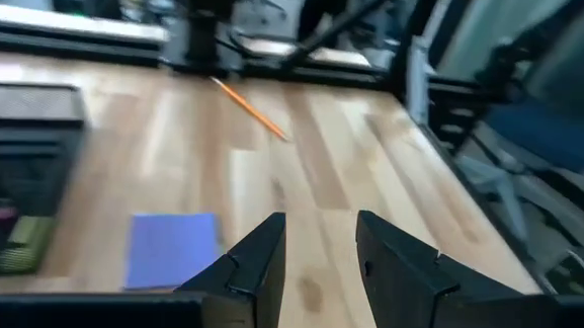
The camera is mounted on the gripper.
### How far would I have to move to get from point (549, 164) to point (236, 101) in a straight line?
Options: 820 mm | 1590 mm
1590 mm

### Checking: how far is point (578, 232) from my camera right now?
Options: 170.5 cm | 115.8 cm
170.5 cm

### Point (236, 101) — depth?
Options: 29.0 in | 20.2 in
20.2 in

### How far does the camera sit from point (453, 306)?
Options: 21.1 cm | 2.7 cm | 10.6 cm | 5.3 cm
5.3 cm

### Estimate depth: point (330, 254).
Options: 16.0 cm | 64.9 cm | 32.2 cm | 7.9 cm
32.2 cm

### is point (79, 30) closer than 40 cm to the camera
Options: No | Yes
No

